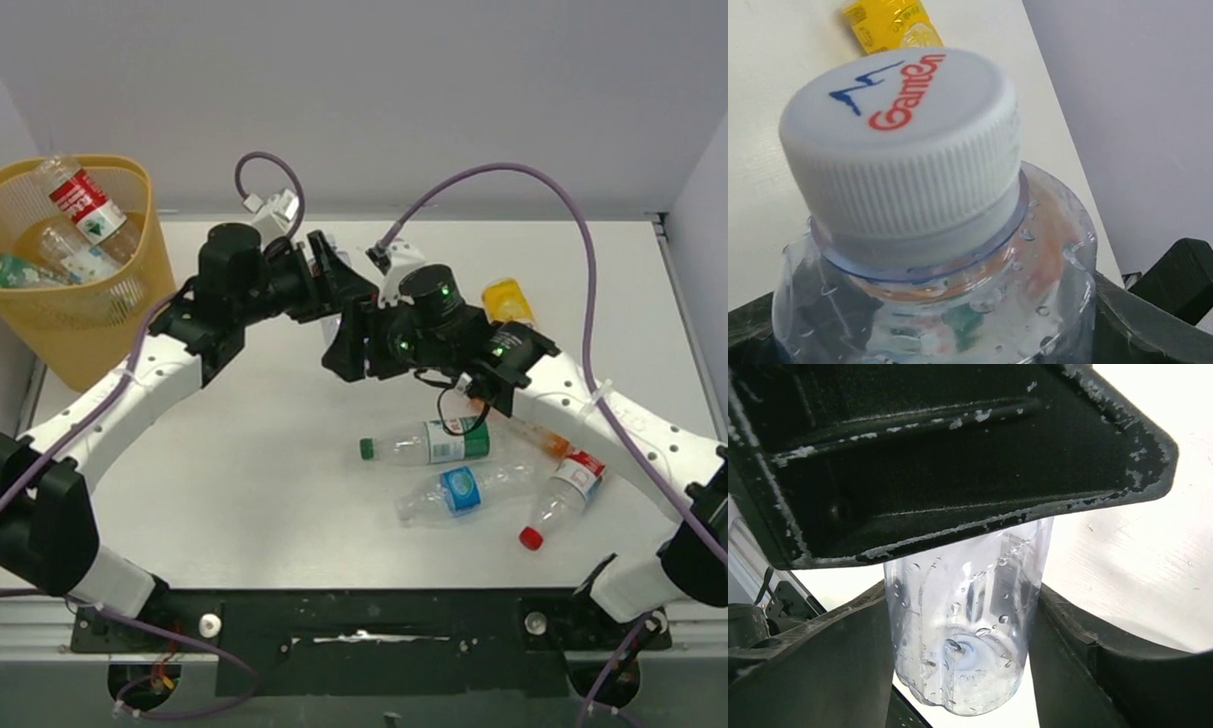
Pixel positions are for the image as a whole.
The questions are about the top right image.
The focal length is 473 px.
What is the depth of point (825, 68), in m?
0.42
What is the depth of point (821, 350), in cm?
8.3
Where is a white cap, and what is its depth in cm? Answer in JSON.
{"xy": [901, 149], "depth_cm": 6.9}
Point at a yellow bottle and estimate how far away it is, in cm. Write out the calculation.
Location: (890, 15)
Opposite edges: (858, 43), (924, 6)
Span in pixels = √((924 − 858)² + (43 − 6)²) = 76 px
Physical span ≈ 6.9 cm
Depth = focal length × physical span ÷ span in pixels = 473 × 6.9 ÷ 76 = 42.9 cm
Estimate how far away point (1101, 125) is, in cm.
74.3
